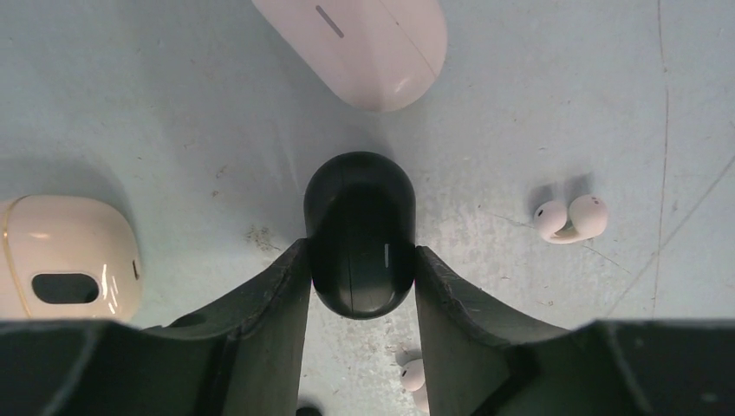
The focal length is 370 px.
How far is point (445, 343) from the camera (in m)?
0.091
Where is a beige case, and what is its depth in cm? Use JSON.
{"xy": [68, 234], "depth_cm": 11.7}
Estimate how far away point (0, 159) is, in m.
0.125
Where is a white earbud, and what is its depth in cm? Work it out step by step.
Location: (588, 208)
Edge pixels: (535, 226), (607, 214)
Size in the image = √((607 - 535)² + (226 - 214)²) = 73 px
Physical size ≈ 2.7 cm
Distance from the camera = focal length × physical size / size in the image = 370 × 2.7 / 73 = 13.7 cm
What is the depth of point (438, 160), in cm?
14.2
